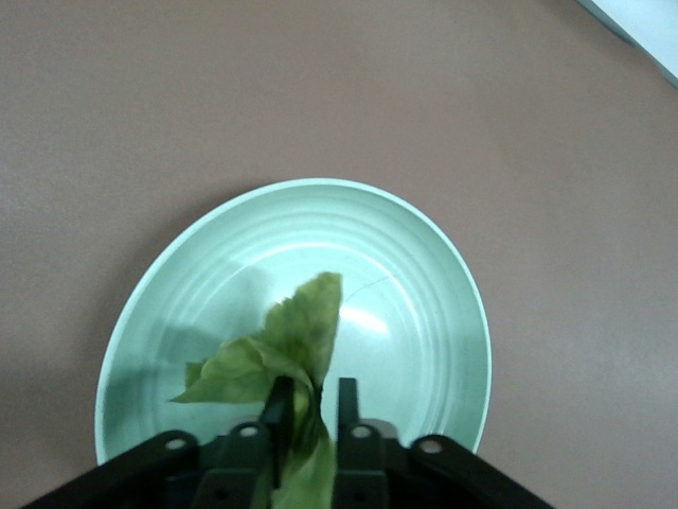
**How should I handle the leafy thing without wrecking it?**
Use a light grip and move slowly, since it looks soft and could tear or crush.

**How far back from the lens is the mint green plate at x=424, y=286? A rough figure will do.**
around 9 inches

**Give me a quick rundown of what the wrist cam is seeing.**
A pale mint green plate sits on a plain brownish surface, with black gripper jaws coming in from the bottom edge. A leafy green piece is at the jaws, over the plate. Part of a whitish object shows in the top right corner.

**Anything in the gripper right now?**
A leafy green piece, like lettuce

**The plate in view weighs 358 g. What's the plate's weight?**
358 g

